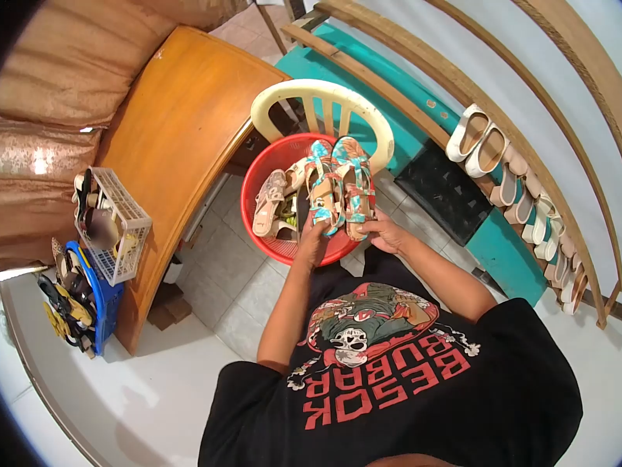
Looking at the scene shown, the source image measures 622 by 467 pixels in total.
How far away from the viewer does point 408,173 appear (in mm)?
935

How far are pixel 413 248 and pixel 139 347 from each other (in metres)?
1.46

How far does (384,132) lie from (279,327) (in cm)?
51.6

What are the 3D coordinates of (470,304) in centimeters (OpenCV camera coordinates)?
(29.2, 13.4, 35.7)

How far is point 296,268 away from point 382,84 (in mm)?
535

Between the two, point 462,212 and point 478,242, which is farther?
point 462,212

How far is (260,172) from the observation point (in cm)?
82.5

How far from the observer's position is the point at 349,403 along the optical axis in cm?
19.4

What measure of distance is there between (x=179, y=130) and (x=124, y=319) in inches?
36.89

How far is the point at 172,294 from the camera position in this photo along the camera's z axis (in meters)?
1.62

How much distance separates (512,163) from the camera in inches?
18.84

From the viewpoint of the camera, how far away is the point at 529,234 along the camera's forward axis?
1.573 ft

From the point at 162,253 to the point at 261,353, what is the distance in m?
0.61

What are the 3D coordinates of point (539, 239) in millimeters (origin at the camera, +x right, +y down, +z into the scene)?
(648, 20, 450)

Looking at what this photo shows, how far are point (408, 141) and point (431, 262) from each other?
0.48 meters

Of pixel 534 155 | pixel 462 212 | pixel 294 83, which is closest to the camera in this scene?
pixel 534 155

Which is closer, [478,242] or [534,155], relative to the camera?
[534,155]

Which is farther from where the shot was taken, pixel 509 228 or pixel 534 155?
pixel 509 228

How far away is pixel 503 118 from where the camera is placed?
302 mm

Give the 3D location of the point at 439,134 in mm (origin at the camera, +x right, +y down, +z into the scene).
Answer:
(340, -269, 536)

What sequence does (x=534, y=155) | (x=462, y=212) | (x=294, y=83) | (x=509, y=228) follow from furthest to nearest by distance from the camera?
(x=462, y=212) → (x=509, y=228) → (x=294, y=83) → (x=534, y=155)

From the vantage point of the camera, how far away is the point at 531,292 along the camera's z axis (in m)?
0.68

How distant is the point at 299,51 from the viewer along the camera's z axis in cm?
75.6
